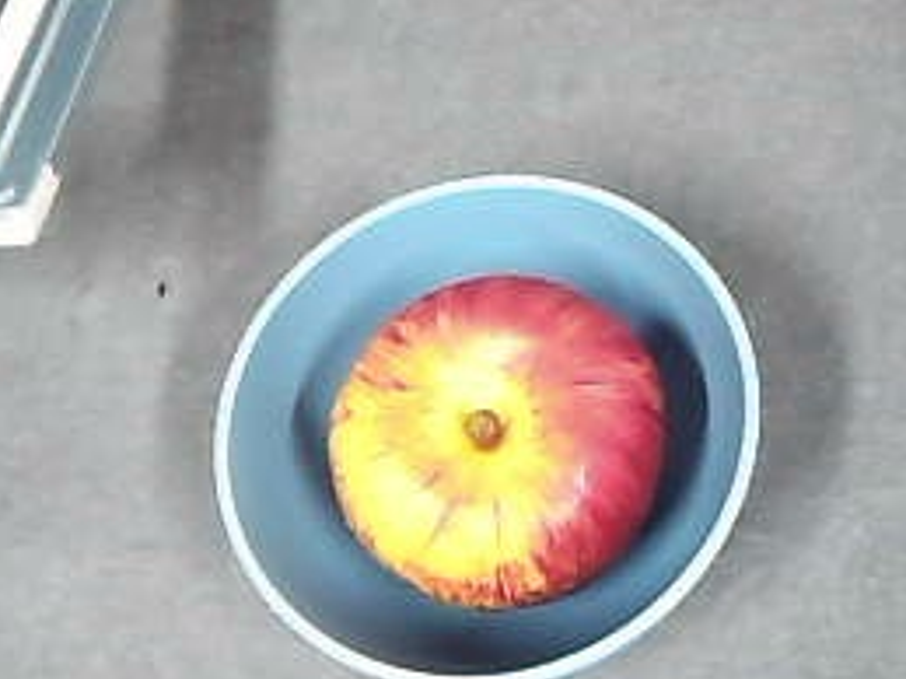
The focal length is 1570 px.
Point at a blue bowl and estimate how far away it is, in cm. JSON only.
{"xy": [498, 225], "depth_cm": 37.8}
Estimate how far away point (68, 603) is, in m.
0.43
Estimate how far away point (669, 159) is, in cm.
41.6
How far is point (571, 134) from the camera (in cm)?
42.6
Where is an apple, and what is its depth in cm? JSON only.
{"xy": [498, 418], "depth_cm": 34.3}
